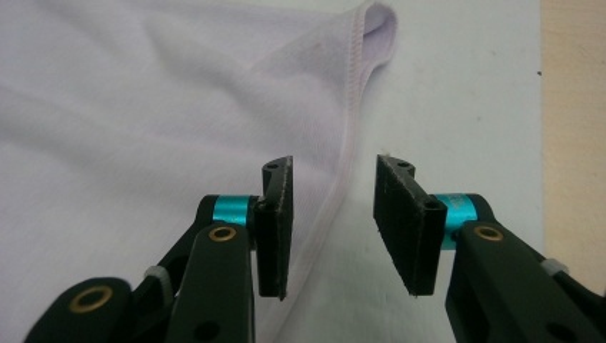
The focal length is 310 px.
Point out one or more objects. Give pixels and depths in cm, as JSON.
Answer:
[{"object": "towel", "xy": [379, 22], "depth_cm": 19.4}]

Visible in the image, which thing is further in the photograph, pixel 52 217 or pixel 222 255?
pixel 52 217

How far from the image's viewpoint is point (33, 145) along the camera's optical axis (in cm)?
18.6

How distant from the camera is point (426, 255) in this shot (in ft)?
0.245

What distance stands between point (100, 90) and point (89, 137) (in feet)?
0.137

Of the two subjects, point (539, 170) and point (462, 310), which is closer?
point (462, 310)

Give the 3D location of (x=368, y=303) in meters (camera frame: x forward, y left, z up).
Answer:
(0.117, -0.025, -0.050)

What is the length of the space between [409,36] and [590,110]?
0.111 metres

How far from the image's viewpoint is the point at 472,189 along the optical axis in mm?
137

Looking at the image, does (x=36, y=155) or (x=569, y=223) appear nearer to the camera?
(x=569, y=223)

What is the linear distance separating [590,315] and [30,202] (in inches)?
8.73

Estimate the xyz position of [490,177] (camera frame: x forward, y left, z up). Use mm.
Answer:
(139, -85, -3)

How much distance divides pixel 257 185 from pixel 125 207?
6.8 centimetres

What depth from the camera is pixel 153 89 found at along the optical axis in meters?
0.202

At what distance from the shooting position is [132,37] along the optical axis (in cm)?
23.0

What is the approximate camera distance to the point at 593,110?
175mm

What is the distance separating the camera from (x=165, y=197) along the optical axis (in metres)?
0.154

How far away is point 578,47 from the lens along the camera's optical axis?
0.667 feet
